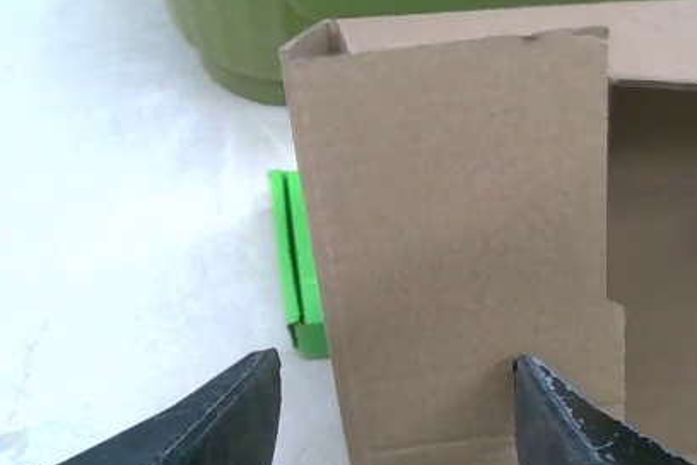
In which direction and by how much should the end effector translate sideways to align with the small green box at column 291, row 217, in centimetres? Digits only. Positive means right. -5.4
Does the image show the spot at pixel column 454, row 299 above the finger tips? yes
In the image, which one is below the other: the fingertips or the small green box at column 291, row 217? the fingertips
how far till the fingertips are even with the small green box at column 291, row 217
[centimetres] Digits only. 13.1
